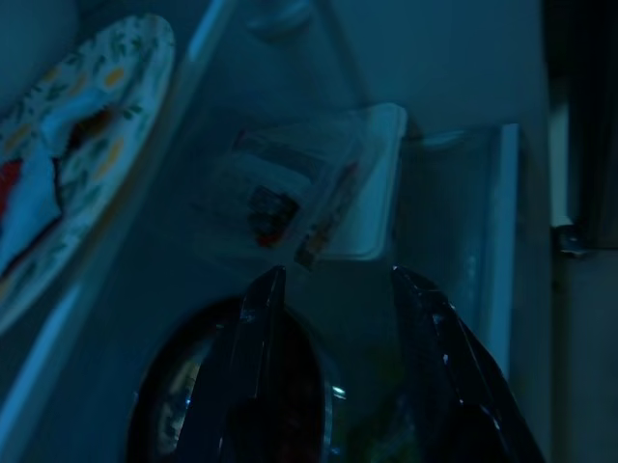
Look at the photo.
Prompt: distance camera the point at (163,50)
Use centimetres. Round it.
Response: 17

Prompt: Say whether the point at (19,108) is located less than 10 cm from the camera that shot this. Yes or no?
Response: no

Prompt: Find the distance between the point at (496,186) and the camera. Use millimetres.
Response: 322

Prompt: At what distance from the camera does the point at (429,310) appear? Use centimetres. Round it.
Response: 9

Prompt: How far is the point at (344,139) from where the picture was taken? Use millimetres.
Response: 330

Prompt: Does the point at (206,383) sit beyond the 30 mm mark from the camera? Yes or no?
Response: yes

